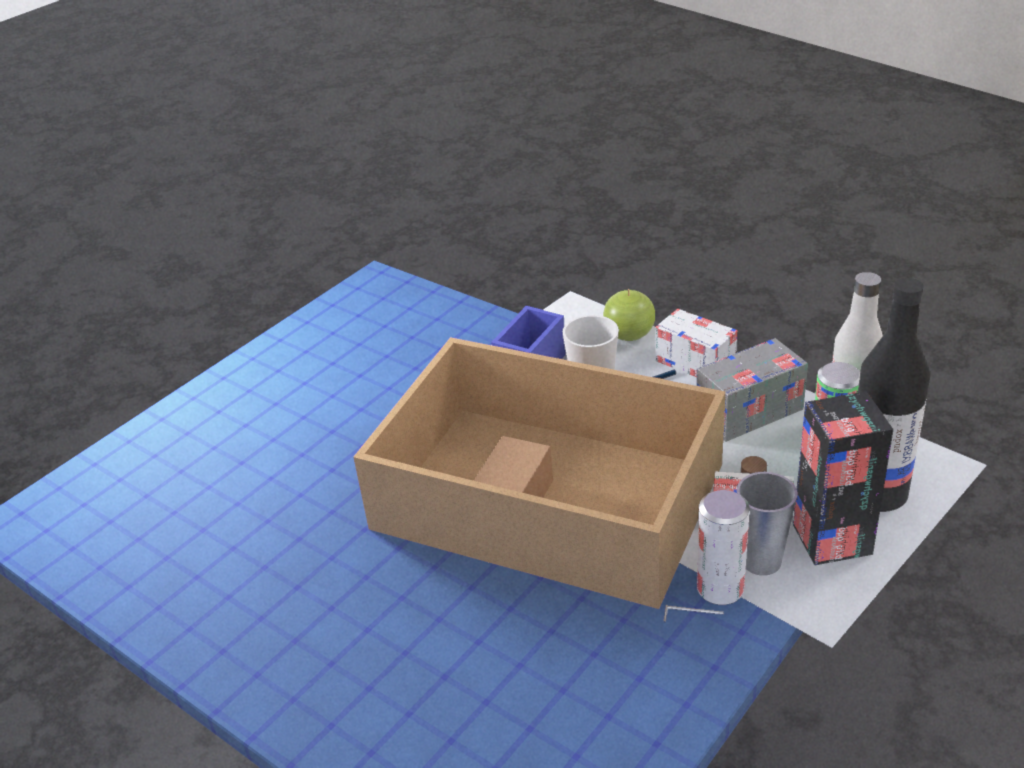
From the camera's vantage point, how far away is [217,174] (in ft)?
12.267

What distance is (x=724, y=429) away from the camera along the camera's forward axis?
149.2cm

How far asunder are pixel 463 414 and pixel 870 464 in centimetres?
58.0

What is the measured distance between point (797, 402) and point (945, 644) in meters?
0.747

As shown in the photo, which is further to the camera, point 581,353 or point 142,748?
point 142,748

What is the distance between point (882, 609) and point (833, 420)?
3.230ft

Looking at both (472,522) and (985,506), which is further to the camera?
(985,506)

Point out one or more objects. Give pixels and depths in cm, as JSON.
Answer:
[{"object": "box", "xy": [692, 342], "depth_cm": 158.7}]

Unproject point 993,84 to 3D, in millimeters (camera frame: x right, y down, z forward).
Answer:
(1594, -992, 3755)

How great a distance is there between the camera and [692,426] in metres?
1.437

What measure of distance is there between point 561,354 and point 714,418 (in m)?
0.363

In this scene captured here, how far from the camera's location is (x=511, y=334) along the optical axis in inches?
64.60

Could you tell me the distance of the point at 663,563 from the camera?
4.129ft

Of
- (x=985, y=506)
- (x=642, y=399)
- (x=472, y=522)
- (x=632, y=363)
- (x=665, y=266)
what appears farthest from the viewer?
(x=665, y=266)

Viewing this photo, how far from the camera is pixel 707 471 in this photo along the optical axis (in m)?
1.387

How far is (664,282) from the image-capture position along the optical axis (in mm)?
3008

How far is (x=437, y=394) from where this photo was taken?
4.949ft

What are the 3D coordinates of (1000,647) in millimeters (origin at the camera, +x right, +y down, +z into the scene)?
(856, 462, 1987)
